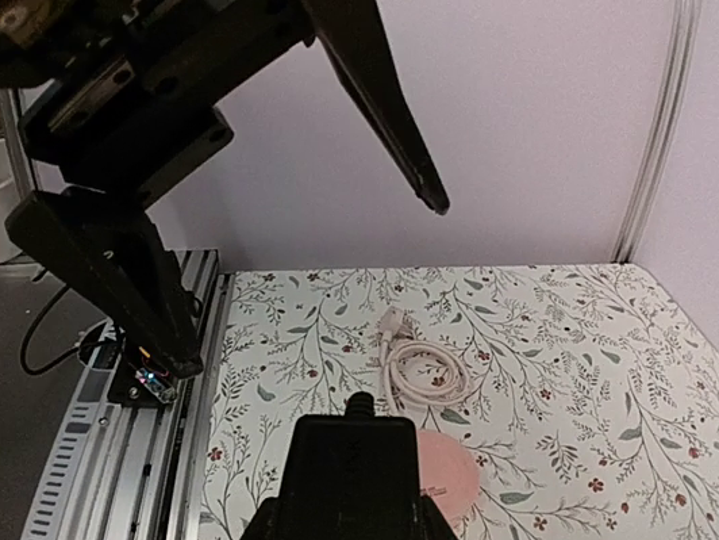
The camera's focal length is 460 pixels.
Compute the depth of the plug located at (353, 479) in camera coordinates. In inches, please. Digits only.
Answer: 3.1
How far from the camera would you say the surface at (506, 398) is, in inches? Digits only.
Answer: 19.0
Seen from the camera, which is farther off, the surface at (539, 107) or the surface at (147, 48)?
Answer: surface at (539, 107)
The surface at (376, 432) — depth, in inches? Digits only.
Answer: 3.6
